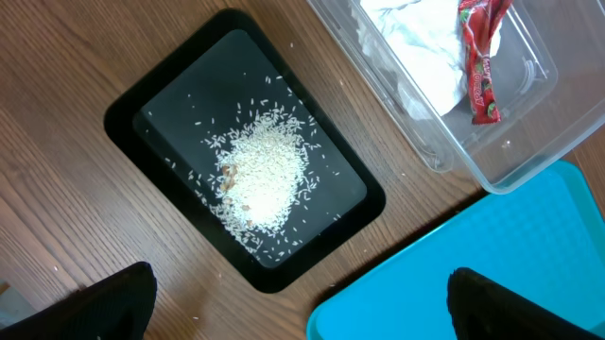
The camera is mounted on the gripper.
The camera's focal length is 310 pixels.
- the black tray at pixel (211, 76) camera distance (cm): 34
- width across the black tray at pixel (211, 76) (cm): 21
